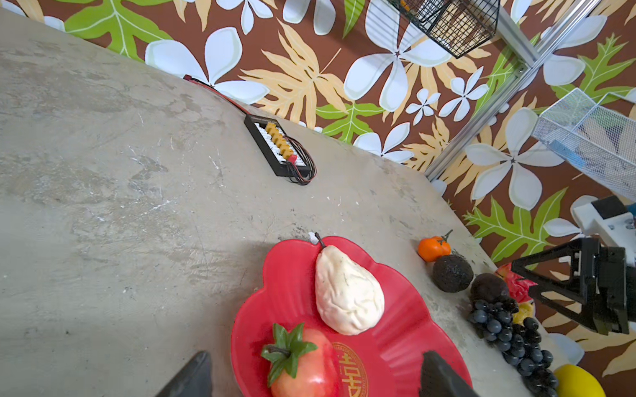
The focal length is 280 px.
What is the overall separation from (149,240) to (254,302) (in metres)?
0.127

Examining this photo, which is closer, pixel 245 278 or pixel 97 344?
pixel 97 344

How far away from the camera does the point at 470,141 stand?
0.895m

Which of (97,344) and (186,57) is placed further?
(186,57)

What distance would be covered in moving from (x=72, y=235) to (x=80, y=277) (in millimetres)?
40

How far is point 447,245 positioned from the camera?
53.3cm

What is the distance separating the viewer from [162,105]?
0.427 m

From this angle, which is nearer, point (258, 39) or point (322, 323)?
point (322, 323)

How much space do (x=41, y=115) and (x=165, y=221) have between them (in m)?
0.171

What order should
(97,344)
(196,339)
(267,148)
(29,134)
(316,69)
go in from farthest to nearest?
(316,69) → (267,148) → (29,134) → (196,339) → (97,344)

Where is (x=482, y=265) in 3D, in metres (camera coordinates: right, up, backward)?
(0.379, -0.146, -0.646)

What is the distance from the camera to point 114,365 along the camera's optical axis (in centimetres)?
19.1

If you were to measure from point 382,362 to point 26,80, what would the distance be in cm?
49.8

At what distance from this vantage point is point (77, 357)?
0.602 feet

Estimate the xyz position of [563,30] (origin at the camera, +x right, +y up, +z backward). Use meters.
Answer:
(0.617, 0.392, -0.724)

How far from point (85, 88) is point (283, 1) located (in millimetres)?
349

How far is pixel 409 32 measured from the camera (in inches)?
25.07

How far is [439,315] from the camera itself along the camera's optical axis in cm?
42.8

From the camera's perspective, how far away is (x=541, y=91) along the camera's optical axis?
757 millimetres

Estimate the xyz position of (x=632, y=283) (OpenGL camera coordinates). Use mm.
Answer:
(339, -86, -302)

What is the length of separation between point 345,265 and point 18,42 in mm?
479

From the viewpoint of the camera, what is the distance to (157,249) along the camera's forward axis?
0.869ft

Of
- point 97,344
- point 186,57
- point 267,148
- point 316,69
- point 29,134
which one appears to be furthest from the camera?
point 316,69
